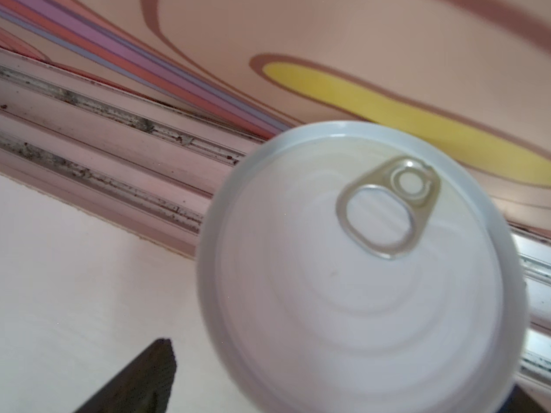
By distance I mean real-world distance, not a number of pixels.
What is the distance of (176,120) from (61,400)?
14.4 cm

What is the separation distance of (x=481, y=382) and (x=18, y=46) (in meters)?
0.286

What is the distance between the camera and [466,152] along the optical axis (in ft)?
0.254

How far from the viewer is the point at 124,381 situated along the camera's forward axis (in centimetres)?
7.7

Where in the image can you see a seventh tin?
(360,288)

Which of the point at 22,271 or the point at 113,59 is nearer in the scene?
the point at 113,59

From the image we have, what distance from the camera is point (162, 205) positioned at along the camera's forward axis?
0.161m

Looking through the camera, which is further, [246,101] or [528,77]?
[246,101]

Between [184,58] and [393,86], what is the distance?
0.070 m

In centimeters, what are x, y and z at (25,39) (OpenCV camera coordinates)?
(-13.5, -8.7, 17.2)

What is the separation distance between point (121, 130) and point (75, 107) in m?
0.043

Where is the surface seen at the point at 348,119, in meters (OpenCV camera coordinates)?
(0.024, -0.026, 0.091)

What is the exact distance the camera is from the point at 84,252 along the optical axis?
5.86 inches

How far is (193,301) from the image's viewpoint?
5.24 inches

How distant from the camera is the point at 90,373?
5.62 inches

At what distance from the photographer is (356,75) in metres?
0.061

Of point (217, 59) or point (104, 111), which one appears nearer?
point (217, 59)

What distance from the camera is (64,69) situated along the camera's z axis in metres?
0.223
